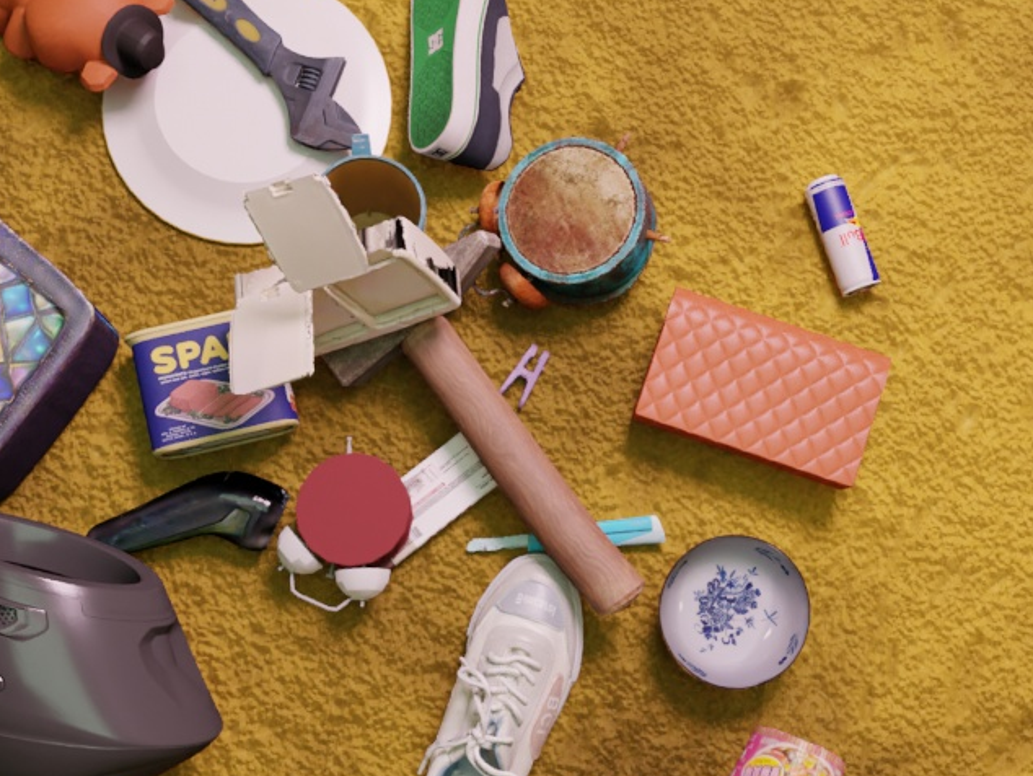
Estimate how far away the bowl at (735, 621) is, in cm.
112.4
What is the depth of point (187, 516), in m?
1.086
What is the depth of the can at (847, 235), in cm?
118.9
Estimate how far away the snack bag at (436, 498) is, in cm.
114.0
